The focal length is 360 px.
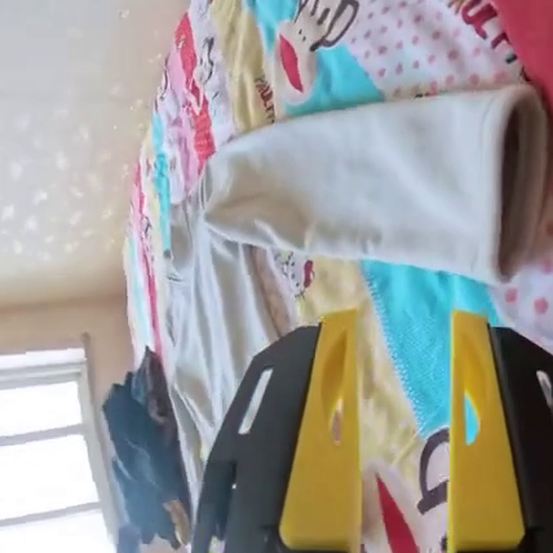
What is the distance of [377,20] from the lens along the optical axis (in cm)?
20.6

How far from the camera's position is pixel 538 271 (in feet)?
0.393

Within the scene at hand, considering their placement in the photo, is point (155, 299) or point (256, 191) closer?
point (256, 191)

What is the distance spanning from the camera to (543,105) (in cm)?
10.5

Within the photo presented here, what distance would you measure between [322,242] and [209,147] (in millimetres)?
343

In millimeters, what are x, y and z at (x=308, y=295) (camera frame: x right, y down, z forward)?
(24, 15, 286)

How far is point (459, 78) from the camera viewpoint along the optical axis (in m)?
0.152

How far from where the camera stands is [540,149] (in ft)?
0.357

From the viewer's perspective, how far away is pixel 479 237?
130mm

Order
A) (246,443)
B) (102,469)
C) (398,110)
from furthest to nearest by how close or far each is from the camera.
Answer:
(102,469), (398,110), (246,443)

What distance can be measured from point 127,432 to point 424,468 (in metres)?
0.794

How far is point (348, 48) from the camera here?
0.236m

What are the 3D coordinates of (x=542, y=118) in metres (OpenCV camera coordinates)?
(0.094, -0.065, 0.105)

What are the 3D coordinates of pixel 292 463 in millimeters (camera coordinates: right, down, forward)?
(2, 38, 69)

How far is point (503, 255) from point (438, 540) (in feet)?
0.556

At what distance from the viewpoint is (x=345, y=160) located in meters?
0.217

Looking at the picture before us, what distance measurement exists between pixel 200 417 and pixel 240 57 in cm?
51.0

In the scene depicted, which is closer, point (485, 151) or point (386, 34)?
point (485, 151)

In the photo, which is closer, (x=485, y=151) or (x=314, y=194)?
(x=485, y=151)

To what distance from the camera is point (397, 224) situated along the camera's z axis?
0.182m

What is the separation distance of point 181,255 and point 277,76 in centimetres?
32.5

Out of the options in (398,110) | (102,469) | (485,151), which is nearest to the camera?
(485,151)

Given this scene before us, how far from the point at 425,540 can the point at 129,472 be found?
0.844 metres
